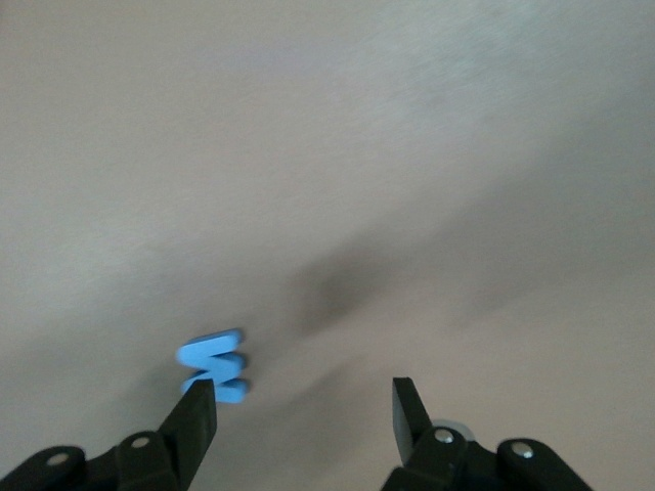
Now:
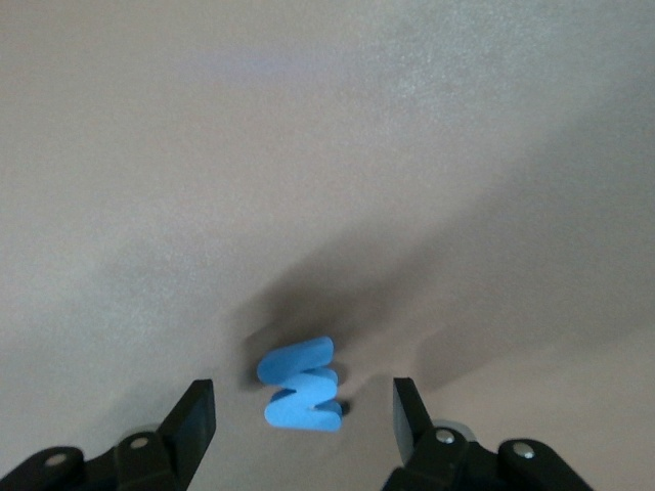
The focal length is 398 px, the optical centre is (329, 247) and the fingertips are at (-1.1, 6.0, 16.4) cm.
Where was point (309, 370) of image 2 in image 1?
[218, 355]
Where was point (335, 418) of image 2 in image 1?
[238, 393]
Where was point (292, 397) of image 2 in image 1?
[205, 376]
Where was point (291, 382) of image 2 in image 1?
[204, 364]
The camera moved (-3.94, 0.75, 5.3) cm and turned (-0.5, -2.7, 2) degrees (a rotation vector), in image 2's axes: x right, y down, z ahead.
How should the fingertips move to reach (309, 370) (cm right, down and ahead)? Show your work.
In image 1: (218, 355)
Lens distortion: small
Without the rotation = (218, 355) rotated by (0.5, 2.7, -2) degrees = (242, 353)
Disparity in x = 242 - 309 = -67 px
Pixels from centre = 242 - 329 = -87 px
Depth = (focal length * move right - pixels from centre * move ahead) / disparity = (398 * (-3.94) - (-87) * 5.3) / (-67) = (-1568.12 - (-461.1)) / (-67) = -1107.02 / (-67) = 16.5 cm
Right of the camera = (x - centre x) * depth / focal length = (309 - 329) * 16.5 / 398 = -0.8 cm
Down from the camera = (y - centre y) * depth / focal length = (370 - 247) * 16.5 / 398 = 5.1 cm
From the fingertips = (right, down, depth) - fingertips = (-0.8, 5.1, 16.5) - (-1.1, 6.0, 16.4) = (0.3, -0.9, 0.1) cm
Would the fingertips close on that exact spot? yes
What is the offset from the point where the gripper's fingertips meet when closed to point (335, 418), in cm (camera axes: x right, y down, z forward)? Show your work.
In image 1: (238, 393)
Lens distortion: small
Without the rotation = (238, 393) rotated by (0.5, 2.7, -2) degrees = (263, 390)
Disparity in x = 263 - 335 = -72 px
Pixels from centre = 263 - 329 = -66 px
Depth = (focal length * move right - pixels from centre * move ahead) / disparity = (398 * (-3.94) - (-66) * 5.3) / (-72) = (-1568.12 - (-349.8)) / (-72) = -1218.32 / (-72) = 16.9 cm
Right of the camera = (x - centre x) * depth / focal length = (335 - 329) * 16.9 / 398 = 0.3 cm
Down from the camera = (y - centre y) * depth / focal length = (418 - 247) * 16.9 / 398 = 7.3 cm
From the fingertips = (right, down, depth) - fingertips = (0.3, 7.3, 16.9) - (-1.1, 6.0, 16.4) = (1.4, 1.3, 0.5) cm
Would the fingertips close on that exact spot? maybe
